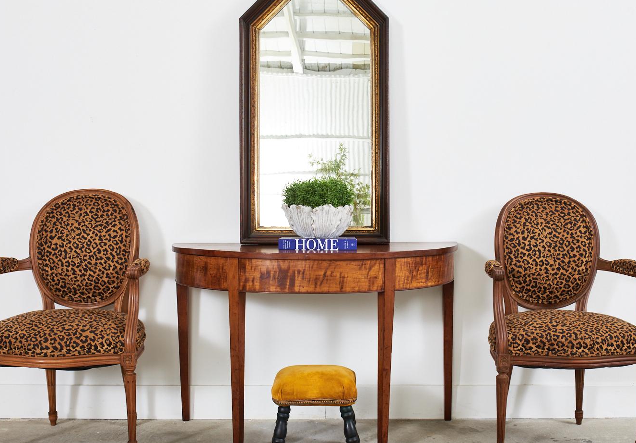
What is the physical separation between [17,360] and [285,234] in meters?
1.28

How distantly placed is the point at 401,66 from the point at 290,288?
52.7 inches

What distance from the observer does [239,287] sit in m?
2.46

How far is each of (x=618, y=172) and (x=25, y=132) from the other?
3021mm

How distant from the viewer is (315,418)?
9.98 feet

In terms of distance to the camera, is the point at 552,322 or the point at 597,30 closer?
the point at 552,322

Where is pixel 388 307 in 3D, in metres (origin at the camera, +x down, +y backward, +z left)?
(0.35, -2.46, -0.28)

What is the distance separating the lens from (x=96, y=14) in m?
3.09

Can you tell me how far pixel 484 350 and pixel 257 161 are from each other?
151cm

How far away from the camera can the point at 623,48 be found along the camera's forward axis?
9.99ft

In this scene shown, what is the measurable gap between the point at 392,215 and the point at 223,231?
87cm

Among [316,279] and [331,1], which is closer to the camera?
[316,279]

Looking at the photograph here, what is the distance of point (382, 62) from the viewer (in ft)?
9.86

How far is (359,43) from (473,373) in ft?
5.80

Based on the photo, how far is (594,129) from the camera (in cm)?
306

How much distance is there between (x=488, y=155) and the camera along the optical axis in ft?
10.1

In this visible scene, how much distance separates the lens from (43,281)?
2923 mm

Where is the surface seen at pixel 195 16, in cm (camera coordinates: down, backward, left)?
(-104, -308, 62)

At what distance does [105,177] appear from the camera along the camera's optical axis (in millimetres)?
3110

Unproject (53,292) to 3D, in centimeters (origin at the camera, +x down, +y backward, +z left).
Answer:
(34, -293, 127)
